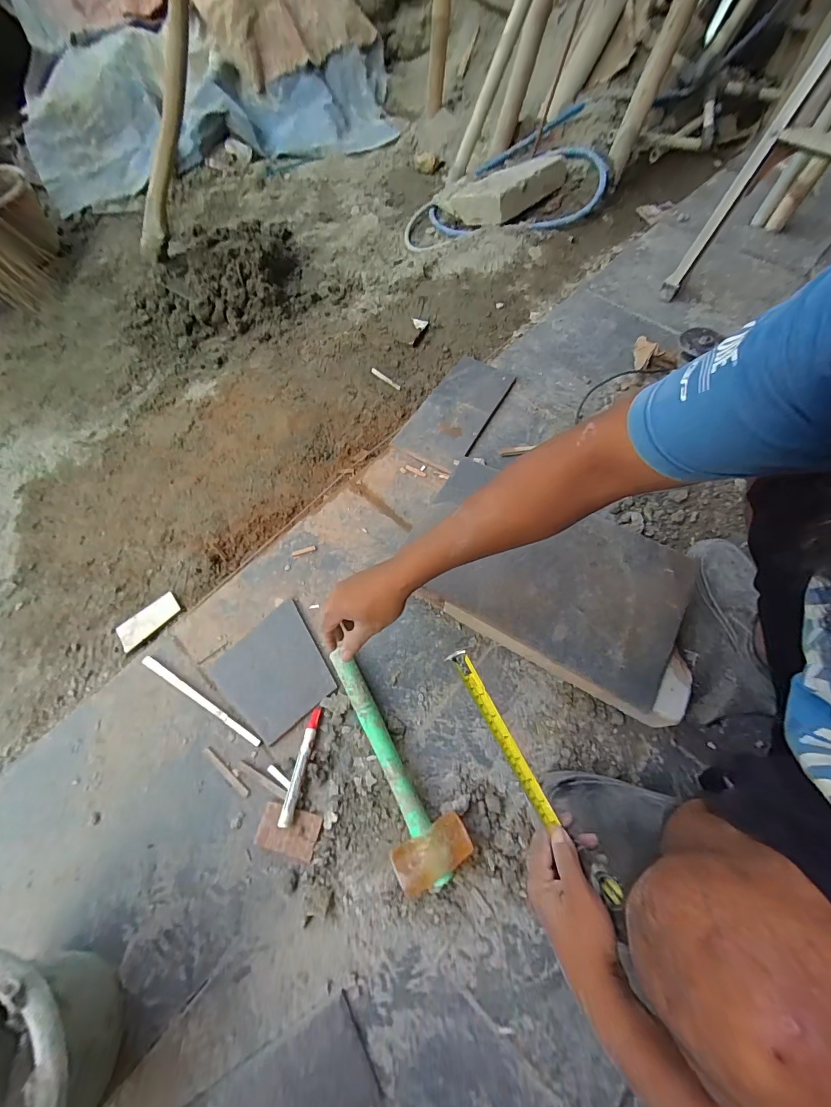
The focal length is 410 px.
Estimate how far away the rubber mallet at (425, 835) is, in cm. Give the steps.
Opposite edges: (337, 650), (411, 898)
True size parallel to the image plane ≈ 34.8 cm
Size in pixels = √((411 − 337)² + (898 − 650)²) = 259 px
Distance from the camera = focal length × true size ÷ size in pixels = 410 × 34.8 ÷ 259 = 55.1 cm
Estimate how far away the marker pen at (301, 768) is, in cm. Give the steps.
Opposite edges: (316, 707), (283, 829)
True size parallel to the image plane ≈ 17.3 cm
Size in pixels = √((316 − 283)² + (829 − 707)²) = 126 px
Distance from the camera = focal length × true size ÷ size in pixels = 410 × 17.3 ÷ 126 = 56.3 cm
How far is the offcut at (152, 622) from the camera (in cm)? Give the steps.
Opposite edges: (120, 642), (177, 600)
True size parallel to the image plane ≈ 12.4 cm
Size in pixels = √((177 − 120)² + (642 − 600)²) = 71 px
Distance from the camera = focal length × true size ÷ size in pixels = 410 × 12.4 ÷ 71 = 71.6 cm
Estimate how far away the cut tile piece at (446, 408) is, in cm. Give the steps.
Opposite edges: (486, 363), (421, 461)
True size parallel to the image plane ≈ 24.6 cm
Size in pixels = √((486 − 421)² + (461 − 363)²) = 118 px
Distance from the camera = focal length × true size ÷ size in pixels = 410 × 24.6 ÷ 118 = 85.5 cm
